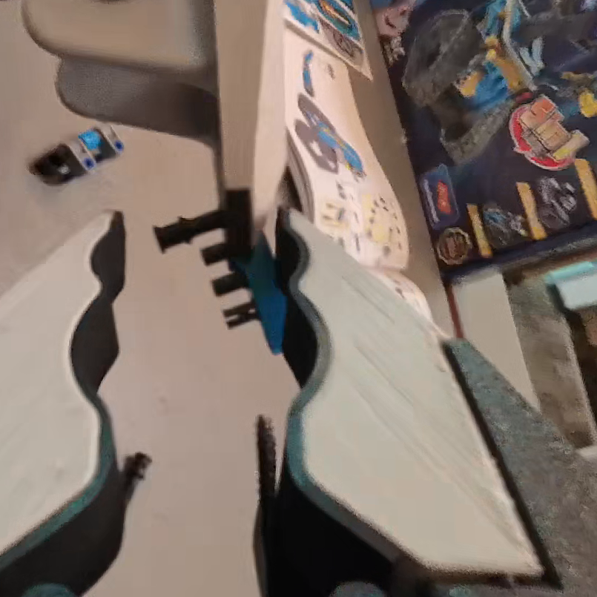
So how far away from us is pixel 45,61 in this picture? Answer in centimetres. Around 24.0 cm.
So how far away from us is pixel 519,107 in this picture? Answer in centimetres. Around 51.0 cm.
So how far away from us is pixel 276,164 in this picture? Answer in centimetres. Around 13.8 cm.
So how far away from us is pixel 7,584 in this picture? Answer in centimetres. Around 6.0 cm.
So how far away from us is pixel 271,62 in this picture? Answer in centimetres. Around 13.0 cm.
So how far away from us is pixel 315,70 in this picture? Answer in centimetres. Around 45.4 cm.
